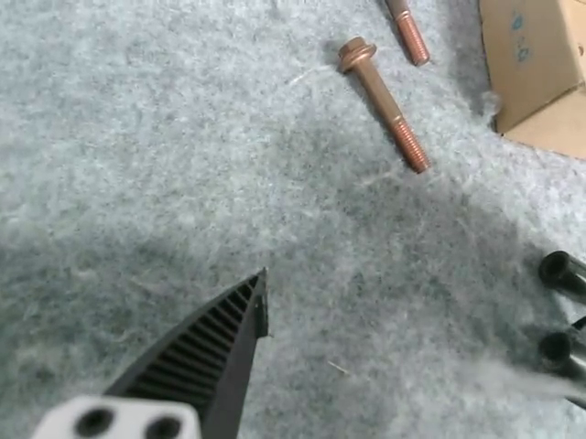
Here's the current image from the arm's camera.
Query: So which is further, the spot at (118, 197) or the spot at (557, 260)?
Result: The spot at (557, 260)
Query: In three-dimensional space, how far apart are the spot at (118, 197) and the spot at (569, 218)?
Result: 233 mm
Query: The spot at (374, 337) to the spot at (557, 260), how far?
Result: 108 mm
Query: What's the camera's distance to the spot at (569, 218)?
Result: 231 mm
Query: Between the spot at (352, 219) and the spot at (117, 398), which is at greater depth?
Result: The spot at (352, 219)
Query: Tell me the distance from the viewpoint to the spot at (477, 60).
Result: 255 mm
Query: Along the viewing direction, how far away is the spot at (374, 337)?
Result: 168 mm
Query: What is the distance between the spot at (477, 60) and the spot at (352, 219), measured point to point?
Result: 148 mm
